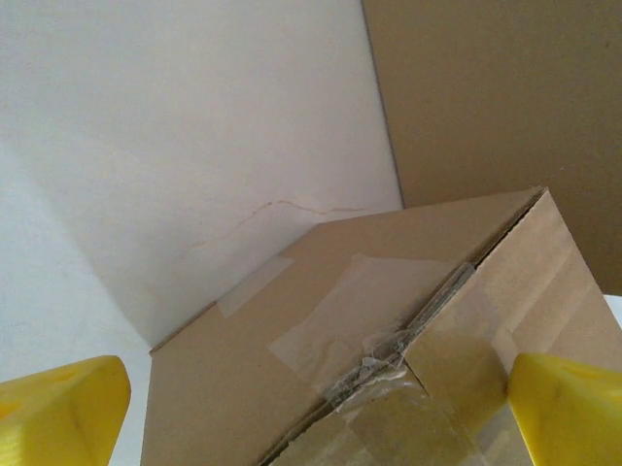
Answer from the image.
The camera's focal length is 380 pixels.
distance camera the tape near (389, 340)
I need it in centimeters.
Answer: 8.6 cm
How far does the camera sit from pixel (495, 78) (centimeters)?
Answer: 18.9 cm
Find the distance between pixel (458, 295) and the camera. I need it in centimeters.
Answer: 9.1 cm
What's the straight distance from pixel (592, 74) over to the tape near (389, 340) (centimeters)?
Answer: 14.1 cm
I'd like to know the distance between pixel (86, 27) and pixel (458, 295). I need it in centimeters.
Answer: 23.8 cm
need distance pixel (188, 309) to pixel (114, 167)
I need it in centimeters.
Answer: 9.1 cm
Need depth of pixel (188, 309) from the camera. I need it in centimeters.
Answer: 22.6 cm
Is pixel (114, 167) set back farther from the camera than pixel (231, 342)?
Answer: yes
